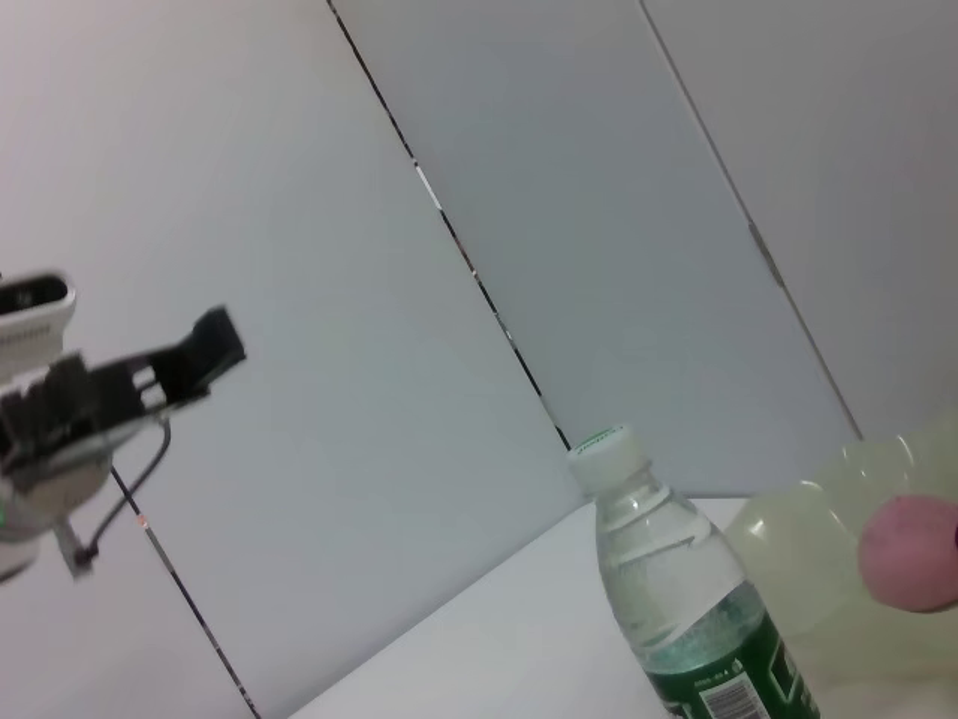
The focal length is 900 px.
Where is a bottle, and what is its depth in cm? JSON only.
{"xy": [683, 614], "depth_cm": 37.1}
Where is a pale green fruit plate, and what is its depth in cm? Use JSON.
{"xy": [794, 554], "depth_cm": 55.3}
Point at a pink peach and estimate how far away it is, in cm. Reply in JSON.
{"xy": [910, 551], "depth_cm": 46.6}
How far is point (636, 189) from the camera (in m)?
0.683
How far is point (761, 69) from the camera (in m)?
0.540
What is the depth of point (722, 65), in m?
0.561
